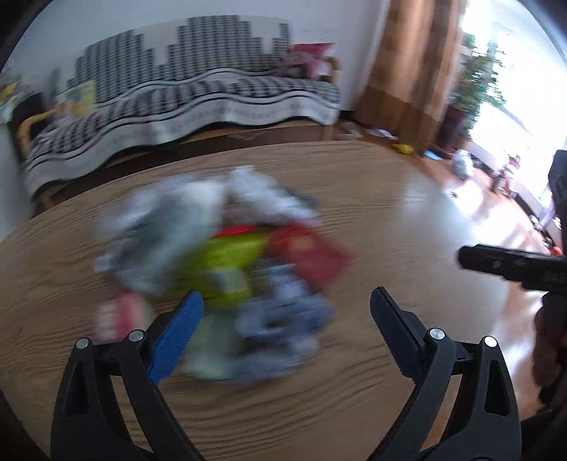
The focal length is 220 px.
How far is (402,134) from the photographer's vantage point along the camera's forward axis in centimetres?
168.9

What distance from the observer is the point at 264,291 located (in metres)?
0.191

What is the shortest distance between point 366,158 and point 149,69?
126.1 cm

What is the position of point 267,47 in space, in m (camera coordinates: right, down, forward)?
(-0.111, -1.191, 1.054)

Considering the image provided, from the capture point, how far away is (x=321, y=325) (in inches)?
7.09

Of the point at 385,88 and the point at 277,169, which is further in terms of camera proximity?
the point at 385,88

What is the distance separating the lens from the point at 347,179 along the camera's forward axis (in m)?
0.383

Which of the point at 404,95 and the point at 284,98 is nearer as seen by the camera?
the point at 284,98

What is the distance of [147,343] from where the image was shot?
0.204 feet

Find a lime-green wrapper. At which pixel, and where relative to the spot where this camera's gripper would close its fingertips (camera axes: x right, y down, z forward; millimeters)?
(227,270), offset (-50, 1, 55)

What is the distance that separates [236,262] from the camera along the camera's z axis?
7.90 inches

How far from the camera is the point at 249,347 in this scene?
160mm

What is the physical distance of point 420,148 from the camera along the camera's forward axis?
1.603 meters

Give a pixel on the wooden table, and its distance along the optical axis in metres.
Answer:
(372,199), 0.352 metres

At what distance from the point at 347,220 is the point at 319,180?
100 mm

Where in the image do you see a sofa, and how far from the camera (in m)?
[198, 103], 0.707 m

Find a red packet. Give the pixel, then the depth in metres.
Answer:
(312,255), 0.229 metres

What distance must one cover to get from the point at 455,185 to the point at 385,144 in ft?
2.439

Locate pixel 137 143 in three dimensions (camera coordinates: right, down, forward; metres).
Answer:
(-0.572, -0.337, 0.661)

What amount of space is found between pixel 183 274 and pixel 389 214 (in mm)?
313

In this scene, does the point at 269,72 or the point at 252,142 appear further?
the point at 252,142
